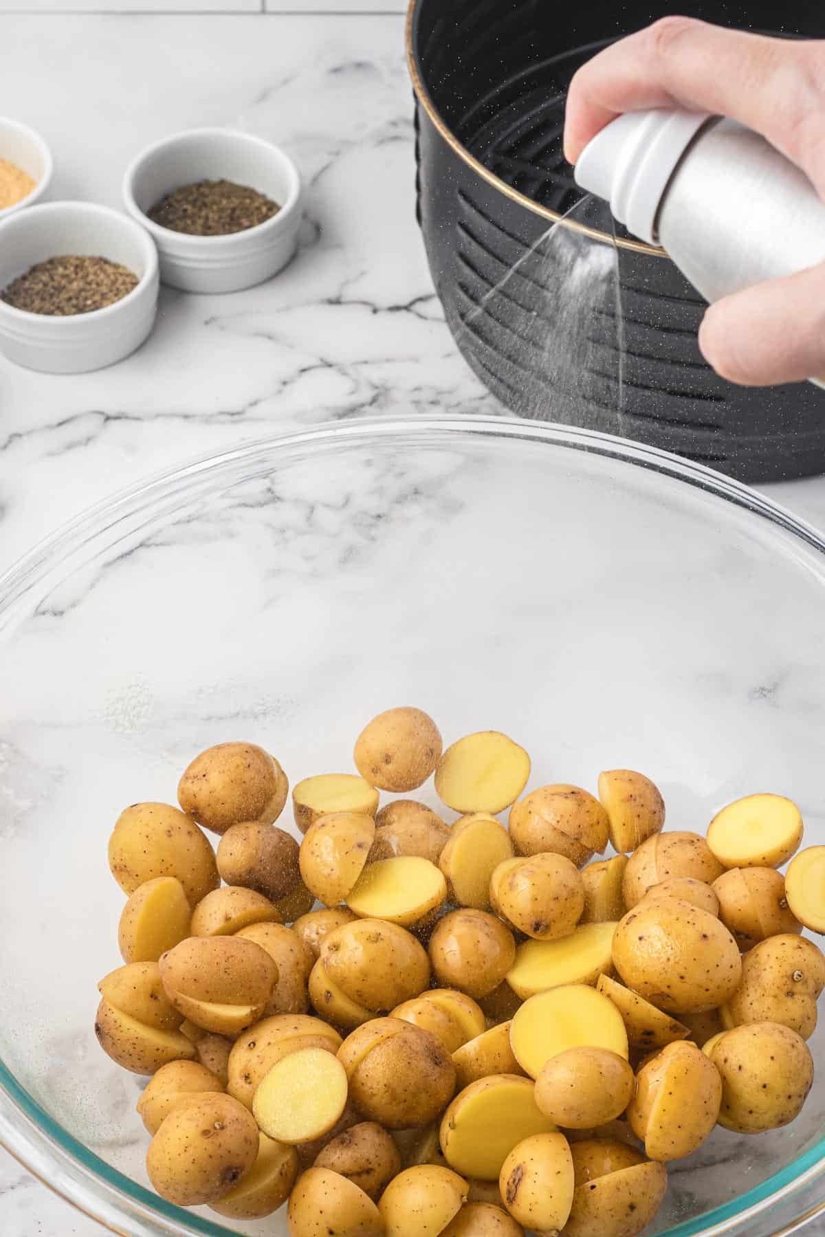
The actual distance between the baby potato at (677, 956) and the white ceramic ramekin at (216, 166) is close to 0.433m.
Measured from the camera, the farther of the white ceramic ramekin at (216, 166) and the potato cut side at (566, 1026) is the white ceramic ramekin.
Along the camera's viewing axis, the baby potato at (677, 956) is 0.556m out.
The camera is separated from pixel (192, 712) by 0.666m.
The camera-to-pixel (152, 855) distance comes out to 0.604m.
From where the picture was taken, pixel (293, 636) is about 0.681m away.
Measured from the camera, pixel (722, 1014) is 0.579m away.
